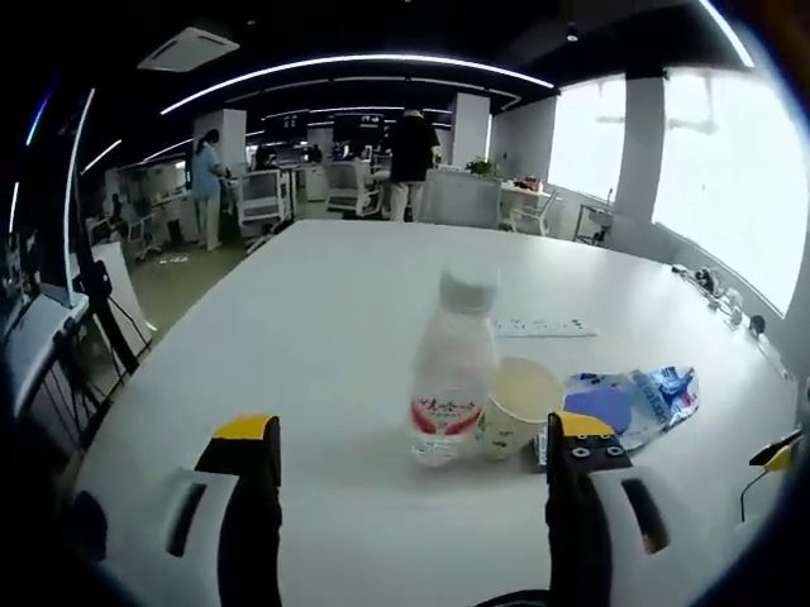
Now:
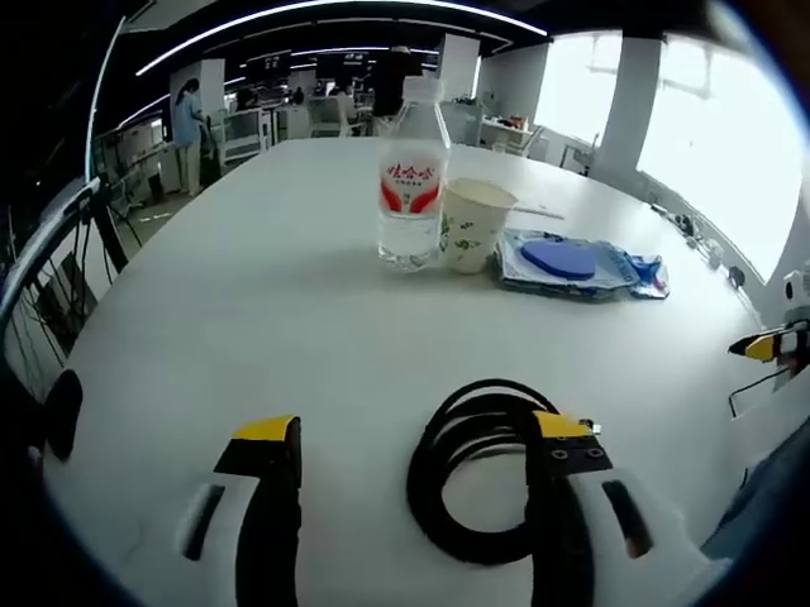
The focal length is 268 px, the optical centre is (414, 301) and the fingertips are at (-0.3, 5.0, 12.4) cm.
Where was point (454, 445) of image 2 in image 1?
out of view
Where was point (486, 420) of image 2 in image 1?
out of view
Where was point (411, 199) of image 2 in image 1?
[448, 425]
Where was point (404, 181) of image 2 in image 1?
[441, 413]
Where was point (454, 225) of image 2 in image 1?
[493, 429]
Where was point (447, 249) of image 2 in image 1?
[481, 440]
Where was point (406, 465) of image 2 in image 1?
out of view
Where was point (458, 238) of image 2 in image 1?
[496, 439]
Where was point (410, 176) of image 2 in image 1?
[449, 409]
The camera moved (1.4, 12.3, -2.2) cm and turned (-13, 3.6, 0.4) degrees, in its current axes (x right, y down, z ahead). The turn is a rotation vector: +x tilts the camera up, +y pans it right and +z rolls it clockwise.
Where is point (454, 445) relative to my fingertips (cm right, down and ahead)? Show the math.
Match in image 1: out of view, so can't triangulate
Estimated depth ≈ 13.6 cm
Right of the camera ≈ 2.3 cm
Down from the camera ≈ 8.3 cm
Offset = (right, down, depth) - fingertips = (2.3, 8.3, 13.6) - (-0.3, 5.0, 12.4) = (2.6, 3.3, 1.2) cm
Would the fingertips close on that exact spot? no
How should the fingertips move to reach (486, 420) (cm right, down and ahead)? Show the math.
Match in image 1: out of view, so can't triangulate
Estimated depth ≈ 14.8 cm
Right of the camera ≈ 4.4 cm
Down from the camera ≈ 7.3 cm
Offset = (right, down, depth) - fingertips = (4.4, 7.3, 14.8) - (-0.3, 5.0, 12.4) = (4.7, 2.3, 2.4) cm
Would the fingertips close on that exact spot? no
